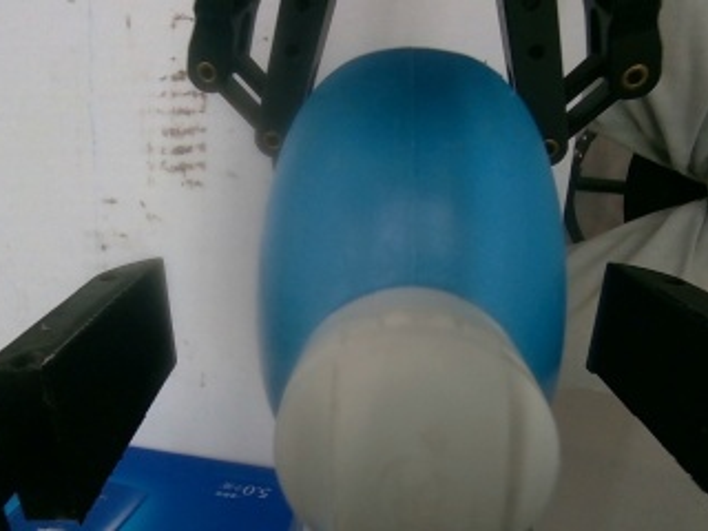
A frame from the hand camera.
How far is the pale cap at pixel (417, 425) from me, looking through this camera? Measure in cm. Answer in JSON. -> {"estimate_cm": 5.9}
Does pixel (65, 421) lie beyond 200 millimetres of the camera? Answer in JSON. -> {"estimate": false}
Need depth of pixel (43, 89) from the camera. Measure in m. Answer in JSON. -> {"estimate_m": 0.302}
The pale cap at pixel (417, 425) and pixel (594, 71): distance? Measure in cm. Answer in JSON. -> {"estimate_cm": 7.8}
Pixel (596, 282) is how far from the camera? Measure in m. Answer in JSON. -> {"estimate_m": 0.443}
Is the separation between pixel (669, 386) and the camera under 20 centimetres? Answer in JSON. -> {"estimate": true}
